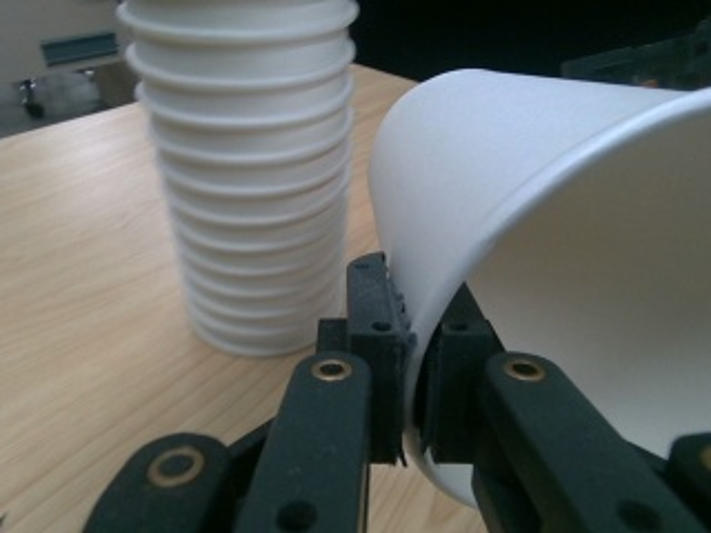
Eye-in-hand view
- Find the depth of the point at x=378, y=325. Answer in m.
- about 0.083m
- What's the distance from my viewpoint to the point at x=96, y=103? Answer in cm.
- about 191.4cm
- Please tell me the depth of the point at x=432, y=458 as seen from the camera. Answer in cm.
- about 8.5cm
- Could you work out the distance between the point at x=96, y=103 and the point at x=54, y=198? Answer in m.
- about 1.868m
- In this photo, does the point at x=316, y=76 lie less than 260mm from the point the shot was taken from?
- yes
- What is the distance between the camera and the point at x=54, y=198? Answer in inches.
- about 13.8in
